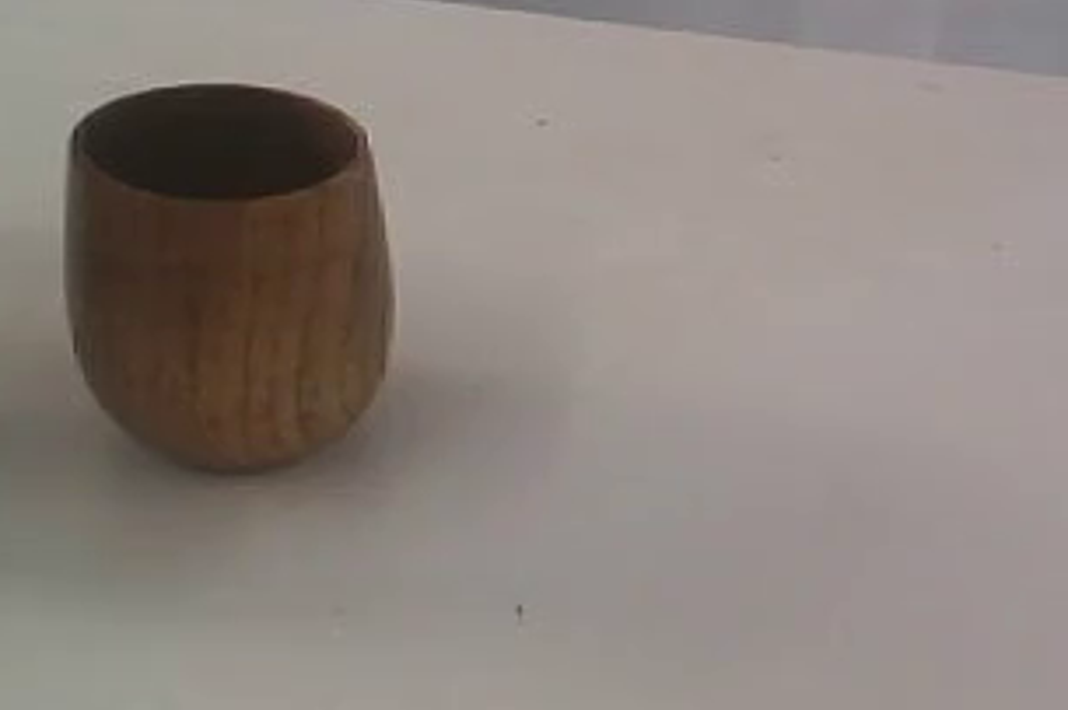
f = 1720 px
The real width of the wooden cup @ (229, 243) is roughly 7.8cm.
